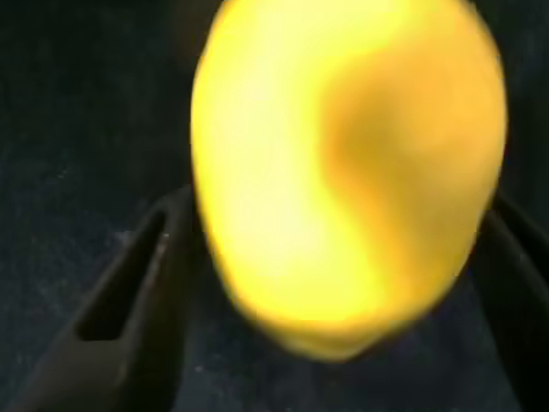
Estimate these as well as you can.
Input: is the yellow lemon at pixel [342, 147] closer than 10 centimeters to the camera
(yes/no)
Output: yes
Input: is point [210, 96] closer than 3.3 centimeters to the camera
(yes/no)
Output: no
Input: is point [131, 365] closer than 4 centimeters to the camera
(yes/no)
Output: no
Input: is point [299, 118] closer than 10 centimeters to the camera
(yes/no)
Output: yes
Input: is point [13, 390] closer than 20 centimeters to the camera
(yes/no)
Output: yes
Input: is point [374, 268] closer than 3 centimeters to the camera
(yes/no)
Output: no
